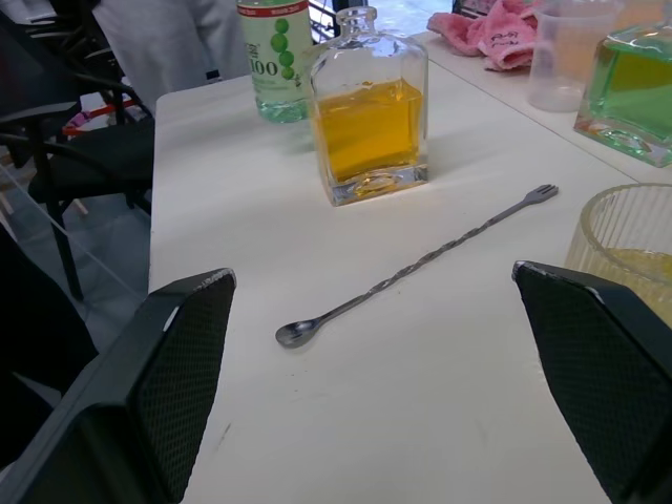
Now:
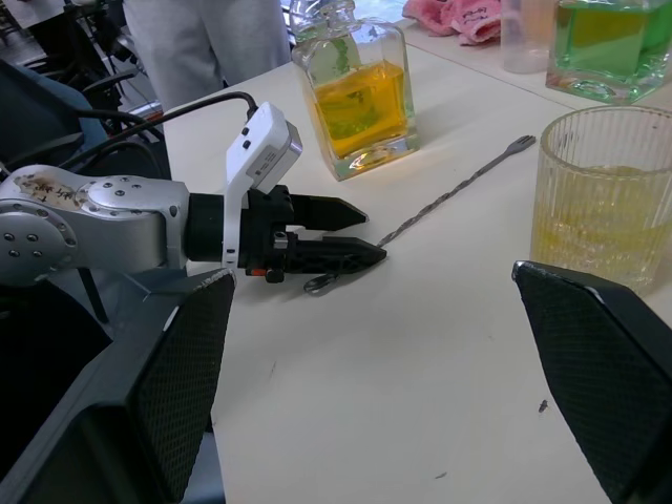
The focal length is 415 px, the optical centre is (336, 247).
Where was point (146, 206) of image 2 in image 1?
moved
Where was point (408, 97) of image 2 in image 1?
[424, 124]
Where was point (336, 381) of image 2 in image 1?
[296, 465]
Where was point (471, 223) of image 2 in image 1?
[477, 281]
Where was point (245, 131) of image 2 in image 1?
moved
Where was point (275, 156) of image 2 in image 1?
moved
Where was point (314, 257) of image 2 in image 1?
moved
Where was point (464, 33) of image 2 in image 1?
[491, 56]
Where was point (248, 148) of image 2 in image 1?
moved
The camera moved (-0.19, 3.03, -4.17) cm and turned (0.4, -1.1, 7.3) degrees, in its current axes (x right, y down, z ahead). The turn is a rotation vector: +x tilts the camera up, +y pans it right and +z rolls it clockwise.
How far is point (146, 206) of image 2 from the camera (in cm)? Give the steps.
In image 1: it moved, so can't triangulate
Depth ~ 24.5 cm
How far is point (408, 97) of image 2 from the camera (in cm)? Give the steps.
In image 1: (424, 124)
Lens distortion: small
Without the rotation = (424, 124) rotated by (-0.4, 1.1, -7.3) degrees = (416, 116)
Disparity in y = 116 - 97 = 19 px
Pixels from centre = 116 - 247 = -131 px
Depth = (focal length * move down - pixels from centre * move ahead) / disparity = (415 * 3.03 - (-131) * (-4.17)) / 19 = (1257.45 - 546.27) / 19 = 711.18 / 19 = 37.4 cm
